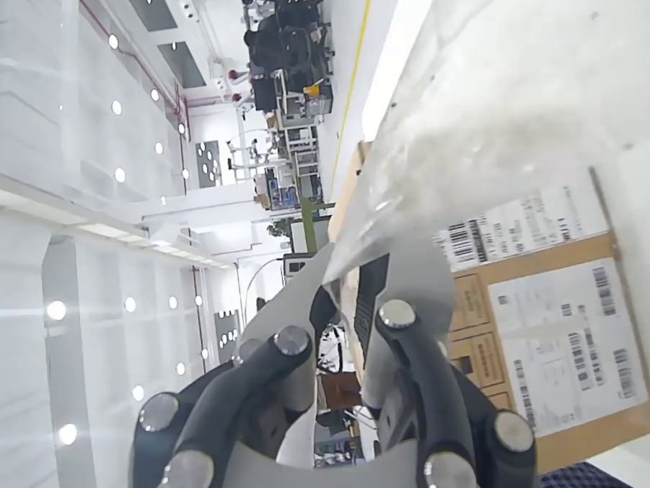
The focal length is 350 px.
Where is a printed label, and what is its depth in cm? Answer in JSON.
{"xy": [565, 330], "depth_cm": 20.9}
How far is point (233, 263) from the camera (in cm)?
721.9
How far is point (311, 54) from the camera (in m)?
4.185
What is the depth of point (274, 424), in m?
0.079
